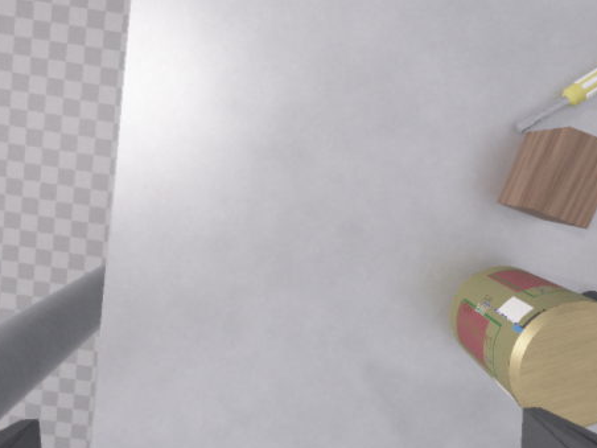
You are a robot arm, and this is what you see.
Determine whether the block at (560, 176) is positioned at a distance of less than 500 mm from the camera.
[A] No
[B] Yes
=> B
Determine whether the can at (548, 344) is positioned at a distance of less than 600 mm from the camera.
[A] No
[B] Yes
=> B
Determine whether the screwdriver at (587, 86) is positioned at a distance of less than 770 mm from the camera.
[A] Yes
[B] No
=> A
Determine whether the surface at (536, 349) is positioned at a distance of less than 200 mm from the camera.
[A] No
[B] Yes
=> A
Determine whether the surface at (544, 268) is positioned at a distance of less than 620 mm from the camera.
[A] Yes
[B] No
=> A
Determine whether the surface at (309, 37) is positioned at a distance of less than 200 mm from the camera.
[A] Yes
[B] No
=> B
